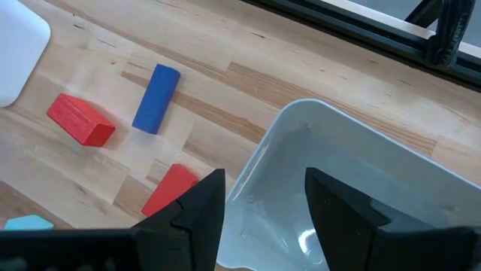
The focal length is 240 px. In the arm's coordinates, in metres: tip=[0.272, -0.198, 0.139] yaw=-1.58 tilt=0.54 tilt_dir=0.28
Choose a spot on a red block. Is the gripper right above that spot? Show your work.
Red block: at (71, 112)
Where the gripper would land: (279, 175)
Error right in the picture ≈ -0.222 m
Error up in the picture ≈ 0.066 m
Picture right, in the arm's axes = (cos(yaw), sin(yaw)) = (cos(-1.58), sin(-1.58)) = (-0.009, -1.000)
Picture up, in the arm's axes = (-sin(yaw), cos(yaw)) = (1.000, -0.009)
Move = error right · picture right + error up · picture up = -0.222 · (-0.009, -1.000) + 0.066 · (1.000, -0.009) = (0.068, 0.221) m
Target = tip + move = (0.272, -0.198) + (0.068, 0.221) = (0.340, 0.023) m
Distance to move = √(0.068² + 0.221²) = 0.231 m
Lined up (within 0.02 m)? 0.231 ≥ 0.02, so no
